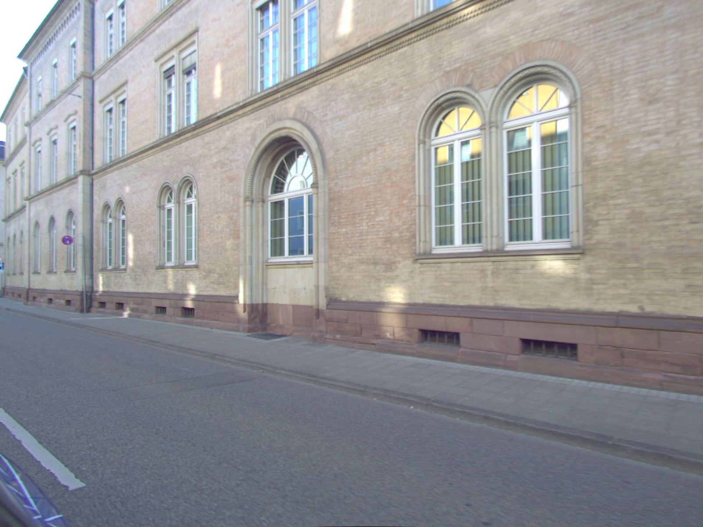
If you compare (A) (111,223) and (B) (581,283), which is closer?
(B) (581,283)

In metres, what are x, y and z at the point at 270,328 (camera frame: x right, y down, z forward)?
(-2.10, 1.65, 11.50)

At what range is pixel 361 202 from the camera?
8.83 m

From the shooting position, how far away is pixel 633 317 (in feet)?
18.2

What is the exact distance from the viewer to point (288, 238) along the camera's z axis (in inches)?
439

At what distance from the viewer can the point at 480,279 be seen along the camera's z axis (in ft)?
23.3

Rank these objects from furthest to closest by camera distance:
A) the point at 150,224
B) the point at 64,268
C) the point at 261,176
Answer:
the point at 64,268, the point at 150,224, the point at 261,176

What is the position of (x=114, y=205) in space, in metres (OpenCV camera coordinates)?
(-9.44, -2.26, 17.83)

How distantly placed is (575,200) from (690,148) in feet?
4.62

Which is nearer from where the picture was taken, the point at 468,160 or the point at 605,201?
the point at 605,201

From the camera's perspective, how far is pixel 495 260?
689cm

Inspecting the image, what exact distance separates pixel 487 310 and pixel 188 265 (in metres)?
9.82

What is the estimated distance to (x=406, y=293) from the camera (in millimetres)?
8090

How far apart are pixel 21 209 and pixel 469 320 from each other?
3256cm

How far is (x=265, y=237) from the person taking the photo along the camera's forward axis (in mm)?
11614

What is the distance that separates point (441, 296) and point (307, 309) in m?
4.02

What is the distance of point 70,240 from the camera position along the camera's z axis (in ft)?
61.2

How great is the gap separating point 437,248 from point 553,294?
2.17 metres

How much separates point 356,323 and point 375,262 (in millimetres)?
1261

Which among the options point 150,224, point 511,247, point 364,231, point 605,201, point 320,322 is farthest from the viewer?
point 150,224

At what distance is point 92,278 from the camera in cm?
1931

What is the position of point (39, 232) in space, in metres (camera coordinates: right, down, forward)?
(-17.39, -1.67, 25.08)
